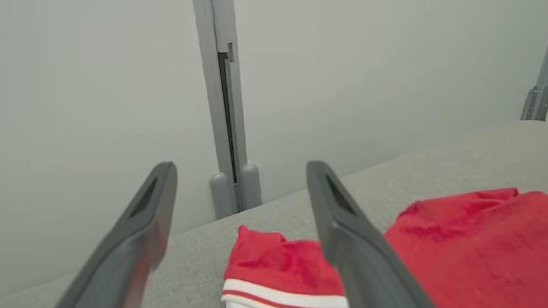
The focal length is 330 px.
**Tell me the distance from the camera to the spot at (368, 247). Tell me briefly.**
About 7.4 cm.

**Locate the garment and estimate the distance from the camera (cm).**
(482, 247), 22.0 cm

